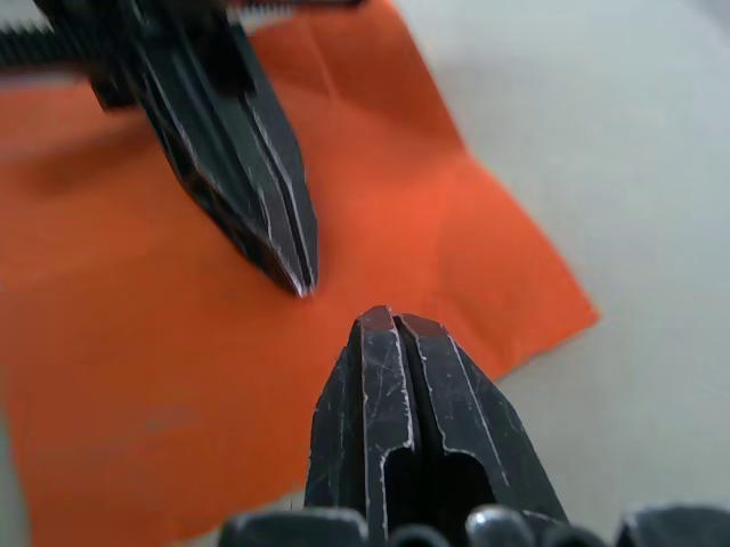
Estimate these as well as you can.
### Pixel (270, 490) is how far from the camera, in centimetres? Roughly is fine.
9 centimetres

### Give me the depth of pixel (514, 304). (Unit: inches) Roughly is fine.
5 inches

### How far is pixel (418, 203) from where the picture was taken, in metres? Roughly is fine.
0.14 metres

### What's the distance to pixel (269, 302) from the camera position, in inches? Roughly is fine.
5 inches

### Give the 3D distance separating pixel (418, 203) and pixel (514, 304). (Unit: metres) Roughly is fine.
0.04 metres

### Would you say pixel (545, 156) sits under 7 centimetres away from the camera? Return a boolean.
False

